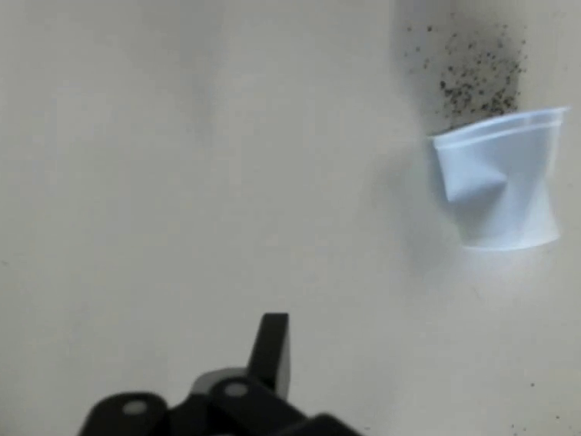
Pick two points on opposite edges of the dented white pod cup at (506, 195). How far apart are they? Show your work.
True size ≈ 5.2 cm
Edge pixels: (496, 117), (513, 249)
Apparent size = √((513 - 496)² + (249 - 117)²) = 133 px
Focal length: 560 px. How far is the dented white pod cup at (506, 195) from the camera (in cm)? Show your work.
Depth = focal length × true size / apparent size = 560 × 5.2 / 133 = 21.9 cm
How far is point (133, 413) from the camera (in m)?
0.11
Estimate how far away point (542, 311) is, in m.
0.23
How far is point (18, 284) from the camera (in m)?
0.24
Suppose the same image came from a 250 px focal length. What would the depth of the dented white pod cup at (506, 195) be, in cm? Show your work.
Depth = focal length × true size / apparent size = 250 × 5.2 / 133 = 9.8 cm
